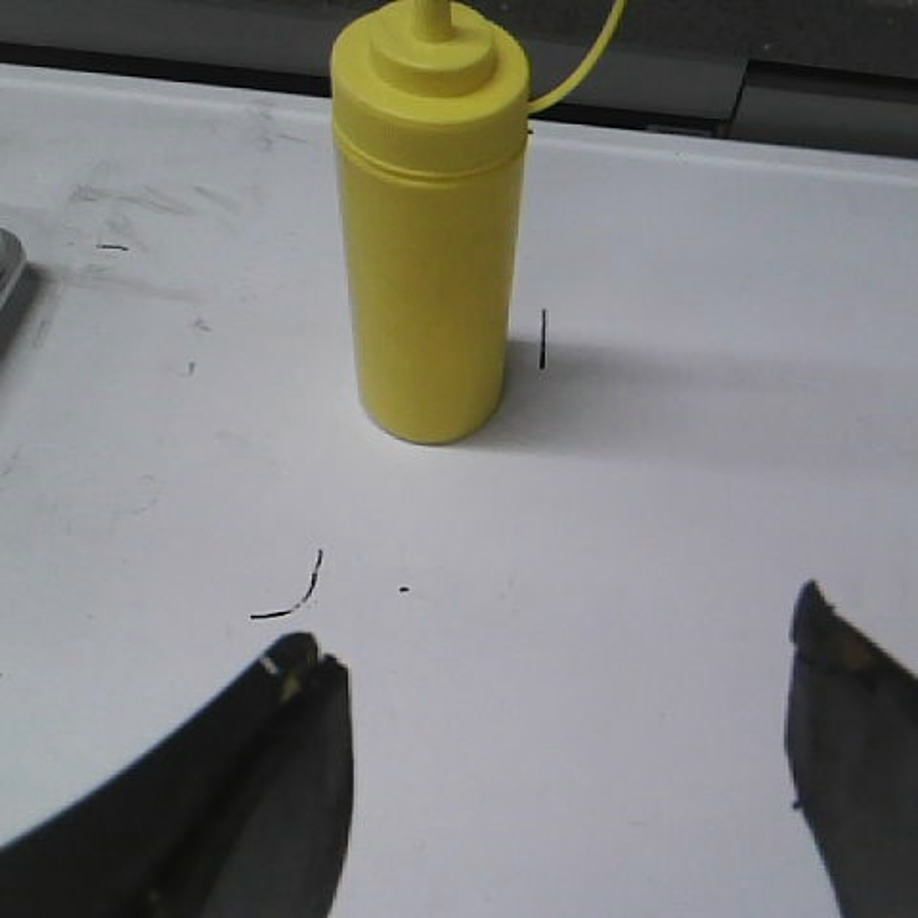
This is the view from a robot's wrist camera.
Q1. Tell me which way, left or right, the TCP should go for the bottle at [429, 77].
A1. Left.

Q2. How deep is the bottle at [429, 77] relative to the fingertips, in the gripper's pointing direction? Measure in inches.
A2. Around 7.5 inches.

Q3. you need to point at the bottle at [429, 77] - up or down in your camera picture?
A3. Up.

